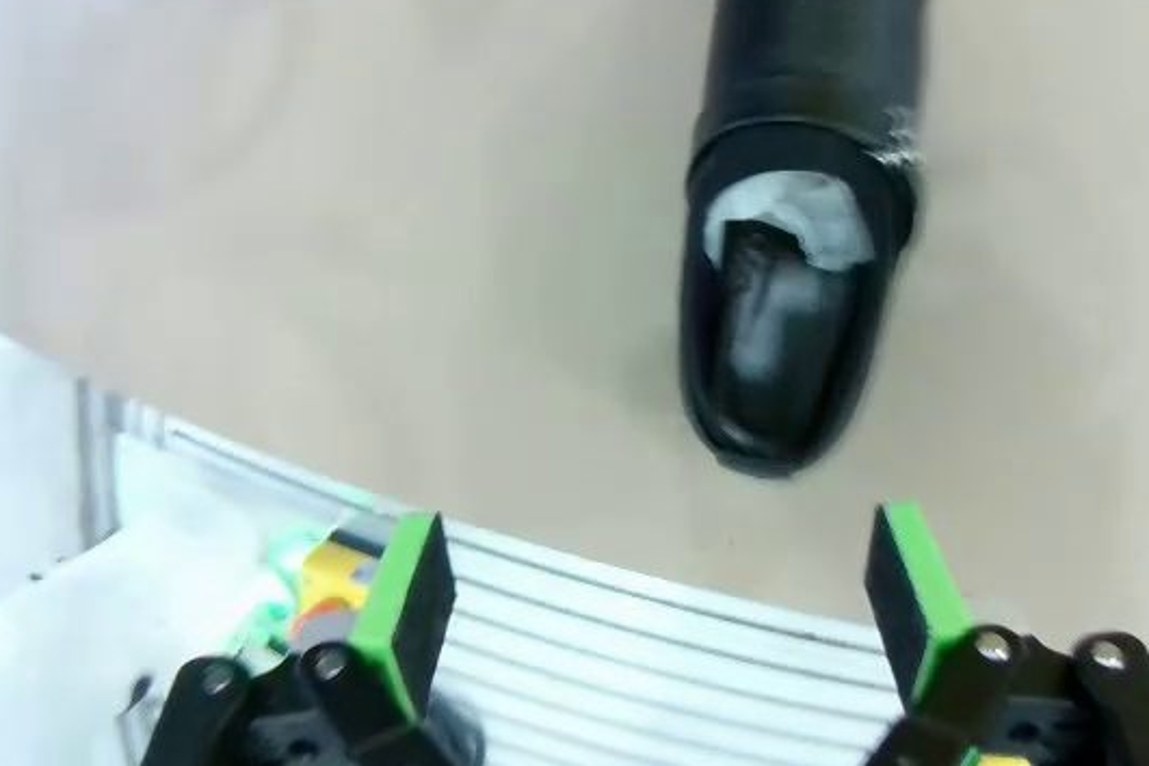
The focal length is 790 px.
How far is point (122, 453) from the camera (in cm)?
57.9
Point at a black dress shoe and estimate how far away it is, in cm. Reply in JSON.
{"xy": [806, 172], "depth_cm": 23.6}
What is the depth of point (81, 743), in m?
0.346
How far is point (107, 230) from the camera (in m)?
0.398
